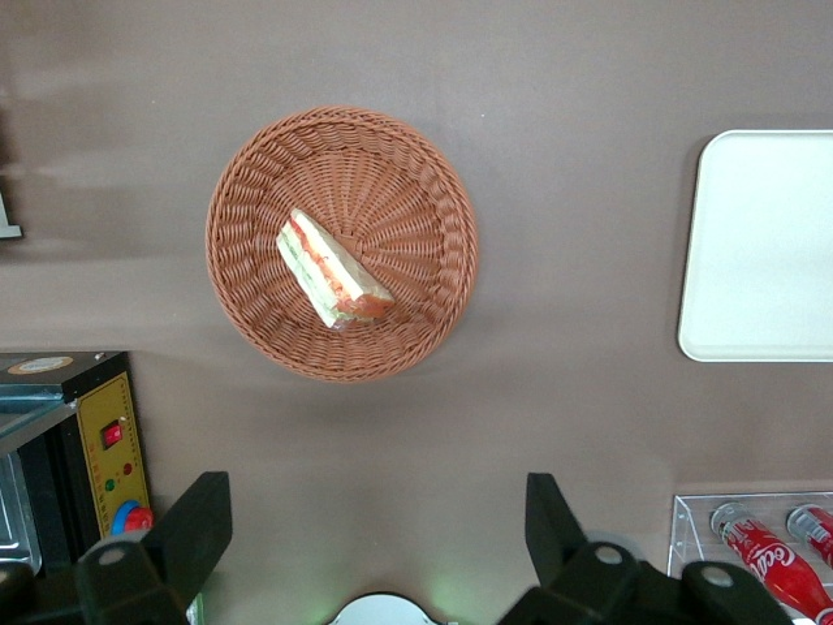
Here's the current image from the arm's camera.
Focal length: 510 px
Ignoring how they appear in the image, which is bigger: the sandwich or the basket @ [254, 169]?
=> the basket
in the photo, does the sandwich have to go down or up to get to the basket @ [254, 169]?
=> up
